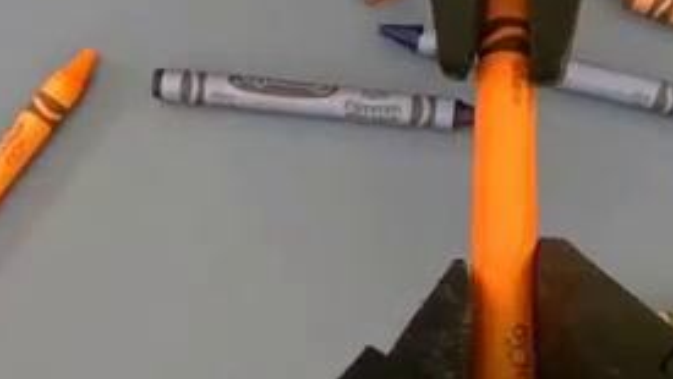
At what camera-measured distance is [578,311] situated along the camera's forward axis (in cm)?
8.1

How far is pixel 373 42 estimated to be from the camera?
8.59 inches

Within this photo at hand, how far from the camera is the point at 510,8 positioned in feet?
0.38

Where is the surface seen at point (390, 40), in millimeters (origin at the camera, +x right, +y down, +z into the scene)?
(15, -42, 218)

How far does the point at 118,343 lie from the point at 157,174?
4.3 cm

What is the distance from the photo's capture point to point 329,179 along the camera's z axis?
0.21 m

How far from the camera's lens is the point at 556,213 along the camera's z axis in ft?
0.66

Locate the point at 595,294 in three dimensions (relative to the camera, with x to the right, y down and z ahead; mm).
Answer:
(28, 11, 86)

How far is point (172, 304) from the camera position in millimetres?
199

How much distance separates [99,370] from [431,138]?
100mm

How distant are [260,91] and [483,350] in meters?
0.13

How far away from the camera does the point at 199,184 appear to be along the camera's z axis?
208 millimetres

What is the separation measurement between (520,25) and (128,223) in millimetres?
124

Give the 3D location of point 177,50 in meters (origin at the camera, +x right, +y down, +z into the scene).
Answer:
(-0.043, -0.038, 0.219)

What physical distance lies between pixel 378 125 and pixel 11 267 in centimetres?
9.9

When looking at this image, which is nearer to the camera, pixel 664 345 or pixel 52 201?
pixel 664 345

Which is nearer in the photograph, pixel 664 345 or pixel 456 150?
pixel 664 345

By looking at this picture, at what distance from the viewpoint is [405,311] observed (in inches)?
7.75

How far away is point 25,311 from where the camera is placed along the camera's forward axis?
0.655 ft

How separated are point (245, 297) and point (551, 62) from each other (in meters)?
0.11
